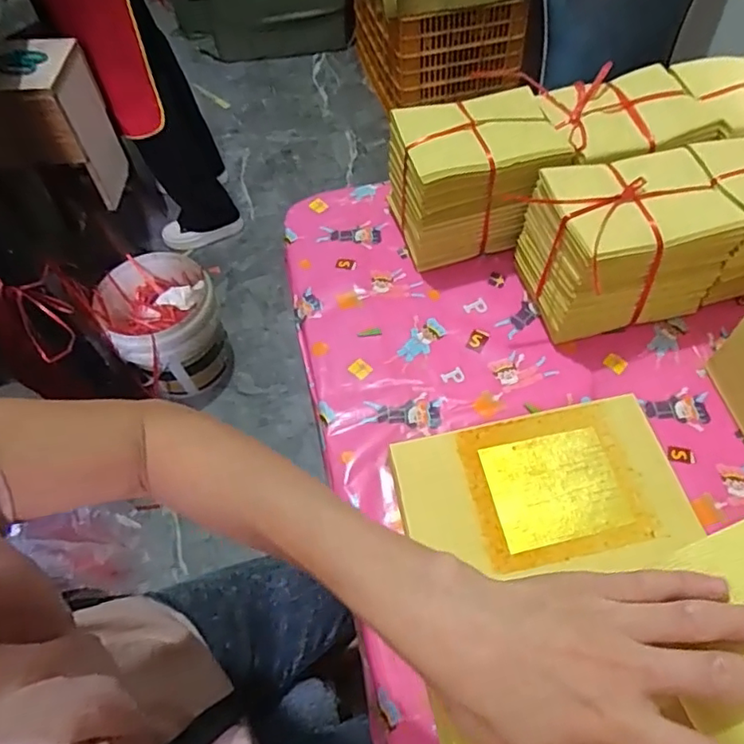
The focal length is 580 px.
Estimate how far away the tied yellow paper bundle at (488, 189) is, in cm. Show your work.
Edges: (388, 157), (576, 157)
True size ≈ 20.8 cm
Size in the image = 576 − 388 = 188 px
Depth = focal length × true size / size in the image = 580 × 20.8 / 188 = 64.2 cm
